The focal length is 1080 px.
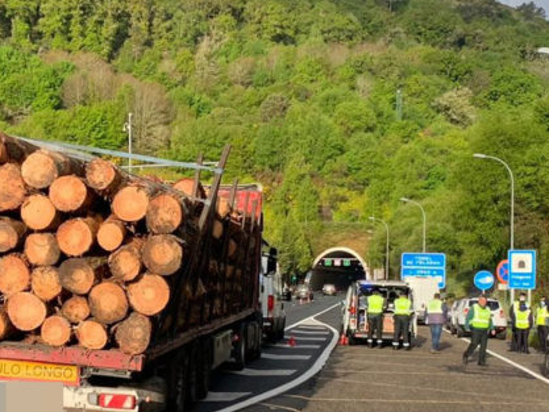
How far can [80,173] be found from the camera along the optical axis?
10.6 metres

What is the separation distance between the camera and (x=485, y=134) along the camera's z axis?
7129cm

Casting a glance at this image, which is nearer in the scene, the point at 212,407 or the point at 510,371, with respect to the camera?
the point at 212,407

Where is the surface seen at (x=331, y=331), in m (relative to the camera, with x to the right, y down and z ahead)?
(2.04, 4.50, 39.00)

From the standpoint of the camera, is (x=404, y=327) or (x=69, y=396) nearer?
(x=69, y=396)

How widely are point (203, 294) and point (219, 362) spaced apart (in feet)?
9.71

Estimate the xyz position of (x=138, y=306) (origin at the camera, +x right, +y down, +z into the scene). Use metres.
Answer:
(-1.27, 0.94, 10.13)

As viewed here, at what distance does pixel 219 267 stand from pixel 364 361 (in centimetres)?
995

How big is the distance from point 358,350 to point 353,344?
2.84 metres

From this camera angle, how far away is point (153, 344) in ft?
34.3

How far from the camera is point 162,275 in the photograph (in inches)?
404

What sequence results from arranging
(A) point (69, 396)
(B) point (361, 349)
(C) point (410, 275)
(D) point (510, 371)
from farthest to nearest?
(C) point (410, 275), (B) point (361, 349), (D) point (510, 371), (A) point (69, 396)

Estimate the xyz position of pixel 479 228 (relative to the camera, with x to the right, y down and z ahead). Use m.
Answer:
(12.86, 1.40, 68.08)

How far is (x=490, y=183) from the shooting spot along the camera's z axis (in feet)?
224

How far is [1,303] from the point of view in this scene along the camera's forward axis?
1042cm

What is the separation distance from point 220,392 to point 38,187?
673 cm

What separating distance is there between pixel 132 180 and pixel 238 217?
6632mm

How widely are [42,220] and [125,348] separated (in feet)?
4.68

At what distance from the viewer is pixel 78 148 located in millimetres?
11547

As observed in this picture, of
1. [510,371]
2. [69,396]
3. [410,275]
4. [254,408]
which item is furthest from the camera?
[410,275]

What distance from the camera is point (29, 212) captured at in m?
10.1

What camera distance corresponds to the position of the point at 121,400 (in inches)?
385
